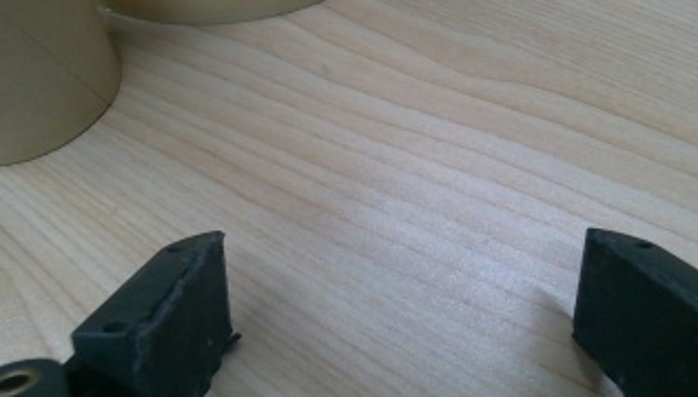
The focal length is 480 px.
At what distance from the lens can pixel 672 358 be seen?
0.064 meters

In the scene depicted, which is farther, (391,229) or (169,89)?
(169,89)

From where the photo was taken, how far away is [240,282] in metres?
0.110

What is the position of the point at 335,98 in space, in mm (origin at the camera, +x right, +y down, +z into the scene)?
(-4, -28, 139)

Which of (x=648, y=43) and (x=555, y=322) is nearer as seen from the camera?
(x=555, y=322)

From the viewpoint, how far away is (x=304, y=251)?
0.372 ft

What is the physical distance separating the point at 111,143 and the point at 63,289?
42 mm

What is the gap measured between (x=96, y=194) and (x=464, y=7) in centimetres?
12.4

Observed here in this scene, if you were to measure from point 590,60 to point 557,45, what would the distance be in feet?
0.036

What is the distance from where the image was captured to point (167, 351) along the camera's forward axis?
0.209 ft

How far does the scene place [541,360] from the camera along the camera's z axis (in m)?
0.098

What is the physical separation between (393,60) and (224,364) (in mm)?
98

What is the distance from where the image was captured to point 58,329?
4.09 inches

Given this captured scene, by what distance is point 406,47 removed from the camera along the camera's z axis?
5.91 inches

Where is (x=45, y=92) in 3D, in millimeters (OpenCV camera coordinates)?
(-73, -26, 119)

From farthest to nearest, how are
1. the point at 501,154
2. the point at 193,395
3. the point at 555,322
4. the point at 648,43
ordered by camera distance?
the point at 648,43 > the point at 501,154 > the point at 555,322 > the point at 193,395

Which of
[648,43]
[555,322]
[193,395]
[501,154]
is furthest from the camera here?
[648,43]

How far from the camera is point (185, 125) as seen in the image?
0.135 metres

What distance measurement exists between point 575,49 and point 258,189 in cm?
10.5

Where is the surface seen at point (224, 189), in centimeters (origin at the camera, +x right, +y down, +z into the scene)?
(-3.1, -0.2, 12.3)

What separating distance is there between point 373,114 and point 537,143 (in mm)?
45

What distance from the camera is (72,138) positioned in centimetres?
13.2

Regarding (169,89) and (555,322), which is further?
(169,89)
